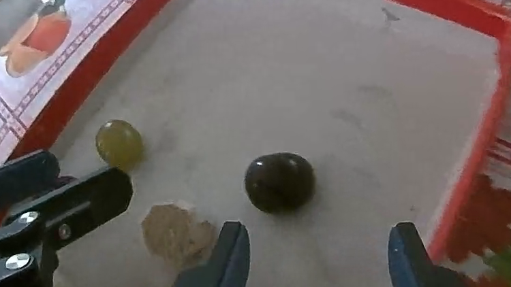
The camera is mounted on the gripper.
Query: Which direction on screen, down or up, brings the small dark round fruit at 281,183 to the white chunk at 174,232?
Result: down
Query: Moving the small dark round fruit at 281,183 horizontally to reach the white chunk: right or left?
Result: left
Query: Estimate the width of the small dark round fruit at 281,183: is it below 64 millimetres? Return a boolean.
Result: true
